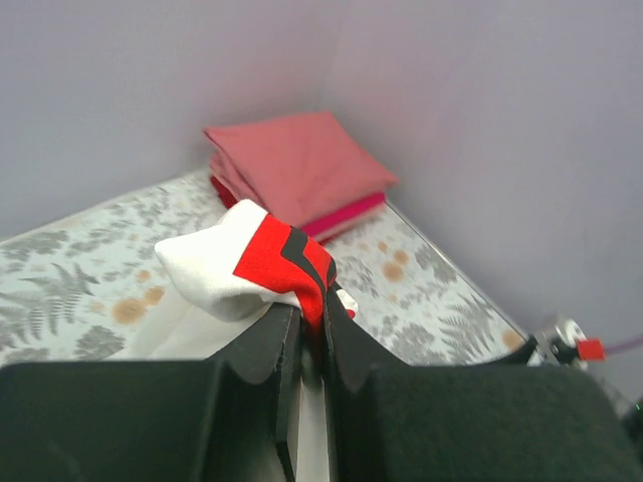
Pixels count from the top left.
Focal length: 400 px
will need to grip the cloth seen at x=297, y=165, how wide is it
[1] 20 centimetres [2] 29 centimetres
2
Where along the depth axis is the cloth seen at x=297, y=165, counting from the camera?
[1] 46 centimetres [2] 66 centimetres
2
